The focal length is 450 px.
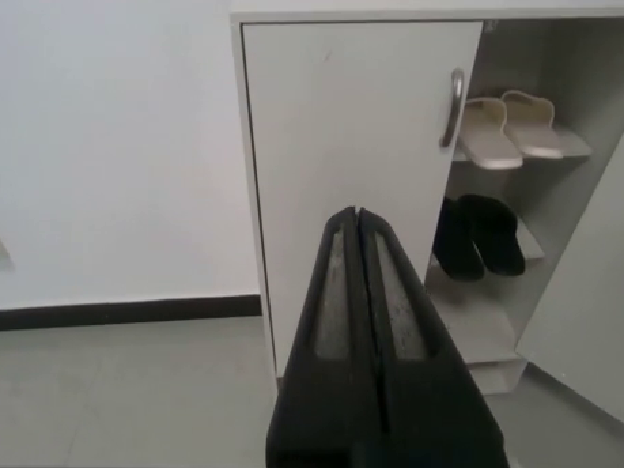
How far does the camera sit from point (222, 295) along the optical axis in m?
1.168

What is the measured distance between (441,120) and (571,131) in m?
0.358

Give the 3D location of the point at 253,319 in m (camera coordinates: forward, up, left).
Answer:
(1.196, -0.228, 0.156)

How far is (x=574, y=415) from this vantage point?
103.4 centimetres

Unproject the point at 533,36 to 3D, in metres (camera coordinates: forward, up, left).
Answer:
(0.825, 0.369, -0.414)

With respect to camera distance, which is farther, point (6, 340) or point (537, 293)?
point (6, 340)

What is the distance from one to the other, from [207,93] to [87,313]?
2.242 feet

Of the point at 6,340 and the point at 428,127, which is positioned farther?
the point at 6,340

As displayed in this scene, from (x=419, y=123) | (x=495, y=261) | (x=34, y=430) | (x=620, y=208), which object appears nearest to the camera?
(x=419, y=123)

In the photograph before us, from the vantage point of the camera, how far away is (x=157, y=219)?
39.45 inches

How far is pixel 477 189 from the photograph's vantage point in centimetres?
101.3

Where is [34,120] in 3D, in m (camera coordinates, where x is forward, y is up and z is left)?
(0.839, 0.211, 0.516)

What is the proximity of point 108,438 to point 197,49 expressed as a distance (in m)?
0.838

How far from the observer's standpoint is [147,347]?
3.738ft

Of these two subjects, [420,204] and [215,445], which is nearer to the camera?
[420,204]

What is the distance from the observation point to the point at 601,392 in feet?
2.762

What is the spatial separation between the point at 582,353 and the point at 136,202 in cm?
95.6

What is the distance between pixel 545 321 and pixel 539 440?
329 millimetres

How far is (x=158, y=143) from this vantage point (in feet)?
2.909

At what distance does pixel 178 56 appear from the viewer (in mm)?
790

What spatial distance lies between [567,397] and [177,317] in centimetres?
100.7

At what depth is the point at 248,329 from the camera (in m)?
1.176

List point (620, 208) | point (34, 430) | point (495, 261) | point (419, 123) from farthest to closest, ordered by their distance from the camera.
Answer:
1. point (34, 430)
2. point (495, 261)
3. point (620, 208)
4. point (419, 123)
